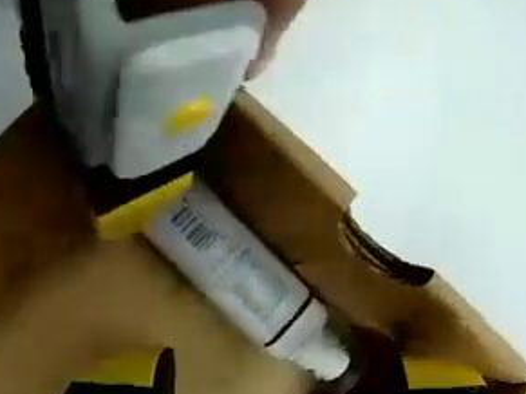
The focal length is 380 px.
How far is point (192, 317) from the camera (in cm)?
15.0
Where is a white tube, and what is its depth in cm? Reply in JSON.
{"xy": [196, 234], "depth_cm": 13.0}
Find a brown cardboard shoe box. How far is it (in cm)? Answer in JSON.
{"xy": [4, 297], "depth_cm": 12.5}
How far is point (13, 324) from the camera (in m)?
0.127
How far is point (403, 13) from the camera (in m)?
0.236
